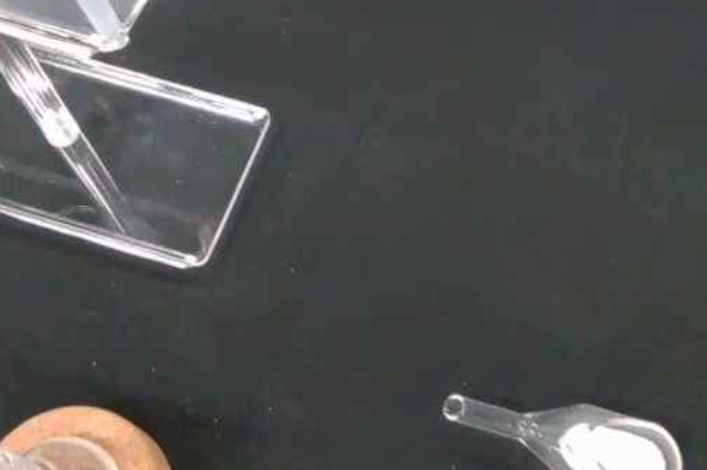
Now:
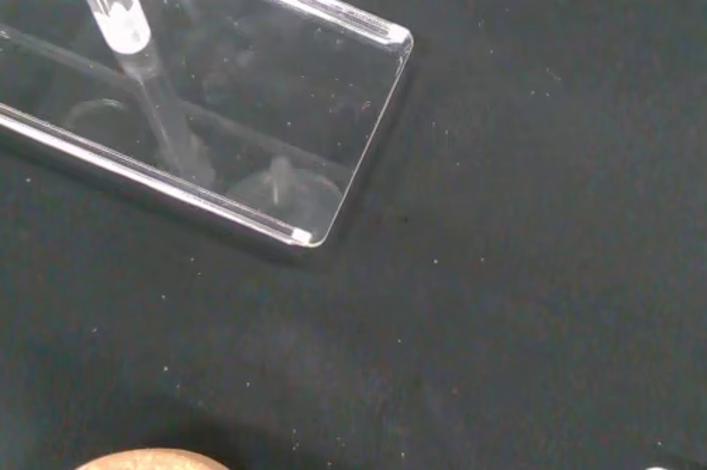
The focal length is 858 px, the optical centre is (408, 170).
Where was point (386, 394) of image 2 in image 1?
[256, 366]
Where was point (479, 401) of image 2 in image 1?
[326, 365]
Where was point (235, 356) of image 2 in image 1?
[144, 350]
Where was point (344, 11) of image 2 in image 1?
[217, 101]
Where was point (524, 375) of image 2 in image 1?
[359, 343]
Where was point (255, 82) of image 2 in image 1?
[156, 157]
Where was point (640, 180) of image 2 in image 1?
[444, 197]
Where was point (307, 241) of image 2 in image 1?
[194, 262]
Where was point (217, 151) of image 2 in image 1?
[129, 208]
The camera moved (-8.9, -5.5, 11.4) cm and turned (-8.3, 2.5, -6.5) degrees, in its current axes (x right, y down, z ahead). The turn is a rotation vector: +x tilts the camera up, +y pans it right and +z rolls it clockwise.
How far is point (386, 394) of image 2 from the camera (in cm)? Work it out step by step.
Match in image 1: (256, 366)
Lens distortion: small
Without the rotation = (256, 366) rotated by (8.3, -2.5, 6.5) degrees = (207, 220)
Shift in x = 207 − 386 = -179 px
Pixels from centre = 207 − 408 = -201 px
Depth = (focal length × move right − pixels from centre × move ahead) ÷ shift = (858 × (-8.9) − (-201) × 11.4) ÷ (-179) = (-7636.2 − (-2291.4)) ÷ (-179) = -5344.8 ÷ (-179) = 29.9 cm
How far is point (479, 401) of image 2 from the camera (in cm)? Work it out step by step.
Match in image 1: (326, 365)
Lens distortion: small
Without the rotation = (326, 365) rotated by (8.3, -2.5, 6.5) degrees = (276, 226)
Shift in x = 276 − 479 = -203 px
Pixels from centre = 276 − 408 = -132 px
Depth = (focal length × move right − pixels from centre × move ahead) ÷ shift = (858 × (-8.9) − (-132) × 11.4) ÷ (-203) = (-7636.2 − (-1504.8)) ÷ (-203) = -6131.4 ÷ (-203) = 30.2 cm
